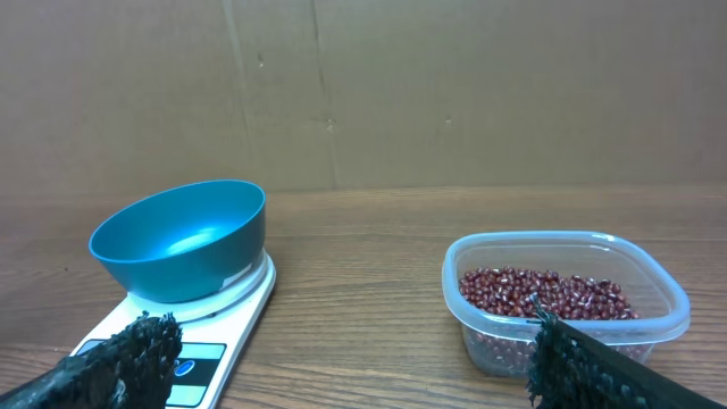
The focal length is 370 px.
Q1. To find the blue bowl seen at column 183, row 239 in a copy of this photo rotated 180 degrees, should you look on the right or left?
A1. right

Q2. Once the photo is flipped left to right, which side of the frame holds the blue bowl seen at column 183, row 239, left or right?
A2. right

